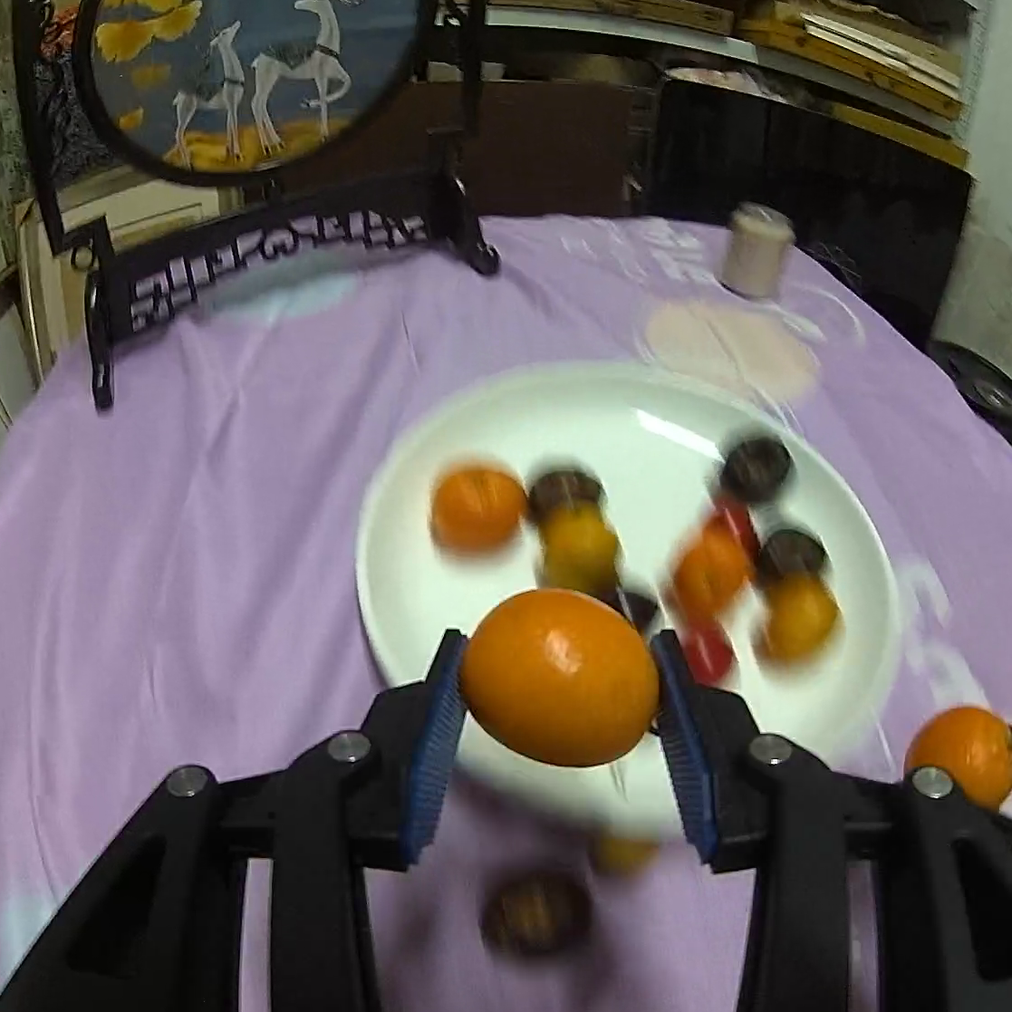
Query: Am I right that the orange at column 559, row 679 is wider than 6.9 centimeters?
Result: No.
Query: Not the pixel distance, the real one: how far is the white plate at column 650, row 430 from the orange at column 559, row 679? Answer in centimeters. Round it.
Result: Approx. 25 centimeters.
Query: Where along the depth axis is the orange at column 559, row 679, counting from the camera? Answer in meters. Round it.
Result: Approx. 0.10 meters.
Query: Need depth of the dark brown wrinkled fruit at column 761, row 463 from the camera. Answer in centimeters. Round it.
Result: Approx. 29 centimeters.
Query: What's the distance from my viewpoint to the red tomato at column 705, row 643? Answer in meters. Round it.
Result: Approx. 0.21 meters.
